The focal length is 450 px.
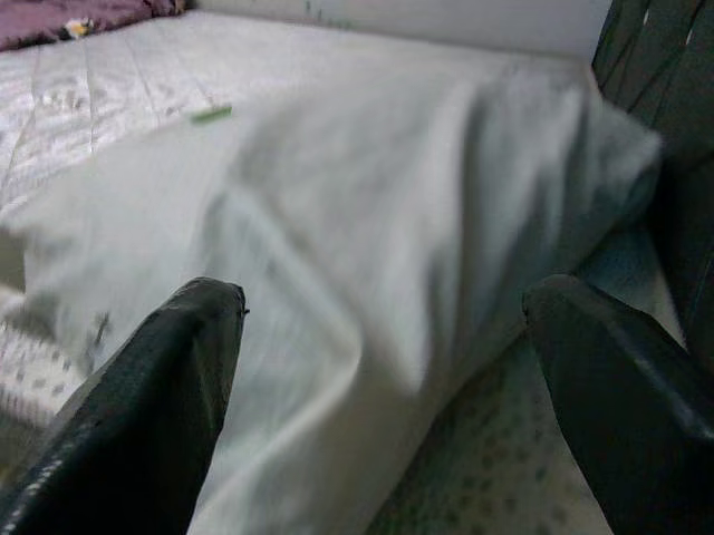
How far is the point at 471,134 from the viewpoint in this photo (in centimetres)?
31.2

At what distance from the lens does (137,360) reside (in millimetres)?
64

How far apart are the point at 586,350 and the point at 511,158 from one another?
0.258 metres

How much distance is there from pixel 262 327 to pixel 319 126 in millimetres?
161

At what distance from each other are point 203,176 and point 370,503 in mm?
181

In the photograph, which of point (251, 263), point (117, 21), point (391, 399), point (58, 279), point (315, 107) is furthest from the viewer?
point (117, 21)

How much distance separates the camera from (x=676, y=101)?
1.682ft

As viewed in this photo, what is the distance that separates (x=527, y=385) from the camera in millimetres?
337

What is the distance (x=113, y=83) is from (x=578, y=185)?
0.861 metres

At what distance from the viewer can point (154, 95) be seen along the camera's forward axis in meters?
0.816

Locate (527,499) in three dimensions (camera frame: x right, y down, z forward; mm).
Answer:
(100, 141, 270)

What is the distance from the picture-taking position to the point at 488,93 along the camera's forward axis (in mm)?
378

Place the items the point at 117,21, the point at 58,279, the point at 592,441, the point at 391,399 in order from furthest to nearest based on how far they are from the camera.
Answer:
the point at 117,21
the point at 58,279
the point at 391,399
the point at 592,441

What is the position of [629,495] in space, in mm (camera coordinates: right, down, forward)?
(41, 35, 69)

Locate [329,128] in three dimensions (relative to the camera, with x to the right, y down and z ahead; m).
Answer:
(-0.019, -0.087, 0.295)

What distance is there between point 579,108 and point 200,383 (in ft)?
1.474

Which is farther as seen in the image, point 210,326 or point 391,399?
point 391,399

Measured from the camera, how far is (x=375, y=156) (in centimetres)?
28.1

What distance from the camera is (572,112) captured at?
0.409 meters

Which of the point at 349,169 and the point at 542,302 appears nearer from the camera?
the point at 542,302

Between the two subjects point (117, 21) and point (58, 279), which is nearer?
point (58, 279)

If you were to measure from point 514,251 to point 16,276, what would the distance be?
34.2 centimetres

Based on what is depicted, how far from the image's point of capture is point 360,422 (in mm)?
156
